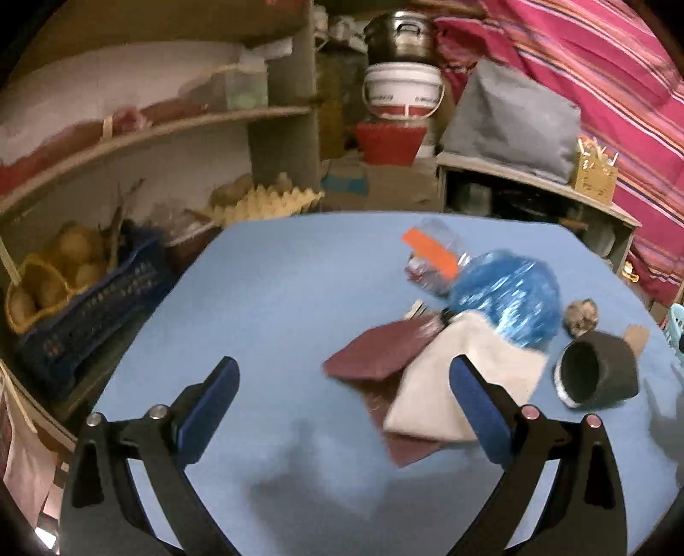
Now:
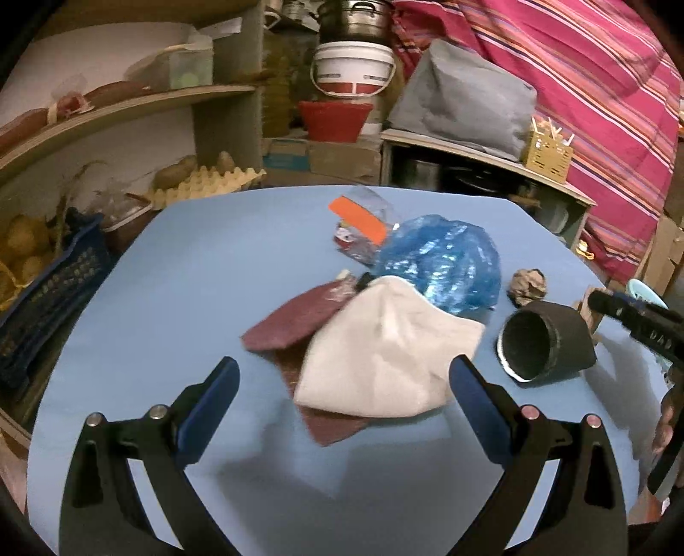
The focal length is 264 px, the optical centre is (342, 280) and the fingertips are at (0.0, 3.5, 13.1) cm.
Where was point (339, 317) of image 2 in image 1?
[428, 352]
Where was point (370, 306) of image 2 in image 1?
[454, 341]
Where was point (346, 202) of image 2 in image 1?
[419, 234]
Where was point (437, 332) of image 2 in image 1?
[507, 363]
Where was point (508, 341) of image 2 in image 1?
[564, 371]
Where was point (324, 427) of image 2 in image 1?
[404, 450]
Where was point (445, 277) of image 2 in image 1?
[516, 312]
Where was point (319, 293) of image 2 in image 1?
[410, 329]
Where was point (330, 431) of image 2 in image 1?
[408, 453]
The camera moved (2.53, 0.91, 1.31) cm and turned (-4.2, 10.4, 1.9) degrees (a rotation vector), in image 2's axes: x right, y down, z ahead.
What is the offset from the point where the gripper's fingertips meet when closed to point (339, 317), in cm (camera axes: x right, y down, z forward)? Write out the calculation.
Same point in image 1: (428, 352)
Lens distortion: too large to triangulate
Depth ~ 13.6 cm
Right of the camera = (x - centre x) * depth / focal length = (339 - 342) * 13.6 / 264 = -0.2 cm
Down from the camera = (y - centre y) * depth / focal length = (317 - 280) * 13.6 / 264 = 1.9 cm
From the fingertips = (right, down, depth) - fingertips = (-0.2, 1.9, 13.6) - (0.0, 3.5, 13.1) = (-0.2, -1.6, 0.5) cm
Between the fingers? maybe
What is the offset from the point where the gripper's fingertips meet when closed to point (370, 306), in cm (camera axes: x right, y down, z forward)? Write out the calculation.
Same point in image 1: (454, 341)
Lens distortion: too large to triangulate
Depth ~ 14.2 cm
Right of the camera = (x - centre x) * depth / focal length = (370 - 342) * 14.2 / 264 = 1.5 cm
Down from the camera = (y - centre y) * depth / focal length = (306 - 280) * 14.2 / 264 = 1.4 cm
From the fingertips = (right, down, depth) - fingertips = (1.5, 1.4, 14.2) - (0.0, 3.5, 13.1) = (1.5, -2.1, 1.1) cm
Between the fingers? no
